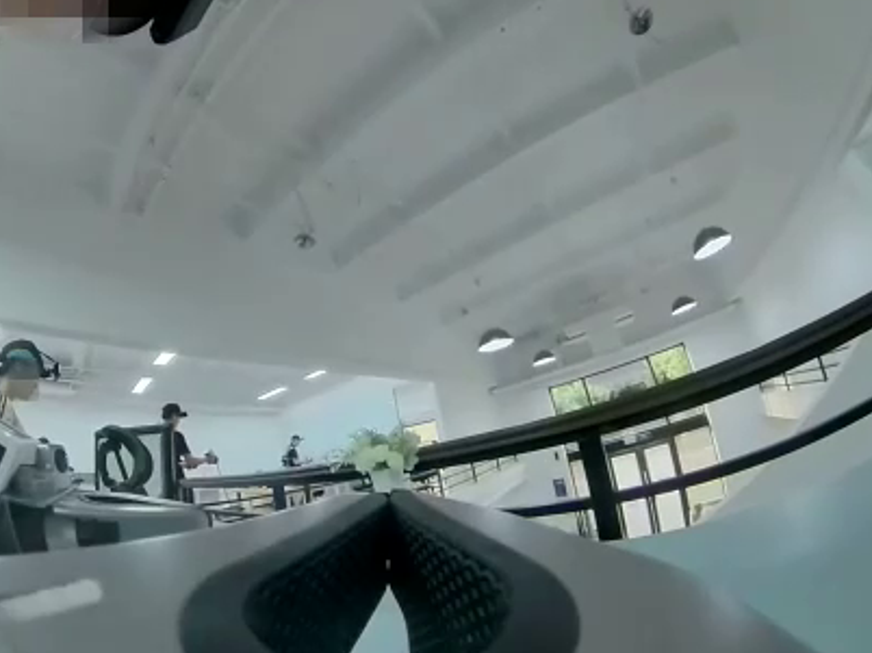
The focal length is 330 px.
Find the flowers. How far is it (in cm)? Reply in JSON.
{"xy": [389, 450], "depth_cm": 66.2}
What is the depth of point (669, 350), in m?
4.983
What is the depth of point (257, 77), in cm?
189.4
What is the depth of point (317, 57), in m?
1.871
